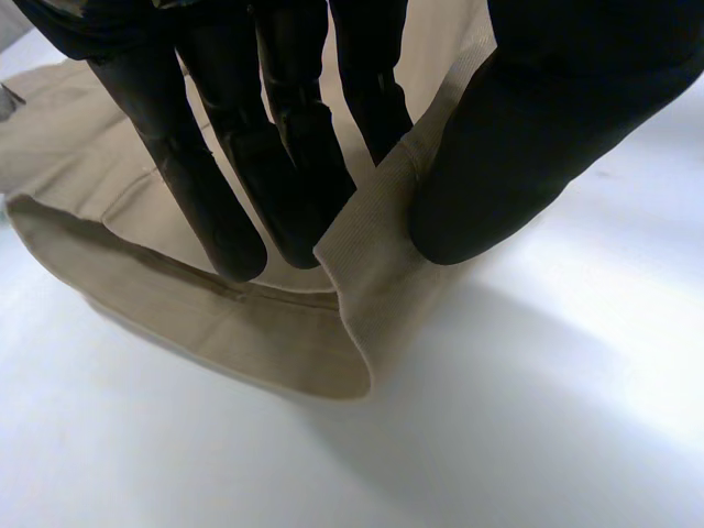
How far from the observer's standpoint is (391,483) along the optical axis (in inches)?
6.59

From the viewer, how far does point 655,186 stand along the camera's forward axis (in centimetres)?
21.0

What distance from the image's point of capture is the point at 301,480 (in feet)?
0.579

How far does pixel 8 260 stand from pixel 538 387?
33.7cm

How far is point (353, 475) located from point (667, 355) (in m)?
0.133

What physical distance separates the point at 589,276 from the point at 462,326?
6.1 centimetres

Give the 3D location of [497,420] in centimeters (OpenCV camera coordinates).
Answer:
(5.7, 6.0, 16.8)

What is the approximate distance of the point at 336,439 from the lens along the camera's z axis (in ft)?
0.595

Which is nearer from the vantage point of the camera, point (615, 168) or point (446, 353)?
point (446, 353)

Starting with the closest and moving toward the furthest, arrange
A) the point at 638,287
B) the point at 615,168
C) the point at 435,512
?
the point at 435,512 < the point at 638,287 < the point at 615,168

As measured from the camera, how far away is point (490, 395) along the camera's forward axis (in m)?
0.174

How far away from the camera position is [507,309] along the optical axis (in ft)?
0.625

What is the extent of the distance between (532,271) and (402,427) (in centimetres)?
9.2

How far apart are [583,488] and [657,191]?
0.474ft

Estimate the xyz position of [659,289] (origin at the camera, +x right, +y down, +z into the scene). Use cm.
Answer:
(13.1, 0.9, 18.3)

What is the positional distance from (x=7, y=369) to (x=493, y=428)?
26.0 cm

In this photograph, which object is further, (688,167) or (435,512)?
(688,167)

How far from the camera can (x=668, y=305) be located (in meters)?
0.179

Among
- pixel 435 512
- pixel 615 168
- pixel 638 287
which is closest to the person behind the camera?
pixel 435 512

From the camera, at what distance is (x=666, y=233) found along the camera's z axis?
19.6cm

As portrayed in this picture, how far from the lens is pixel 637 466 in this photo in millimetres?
152

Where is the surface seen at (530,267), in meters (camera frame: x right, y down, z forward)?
(0.082, 0.000, 0.199)
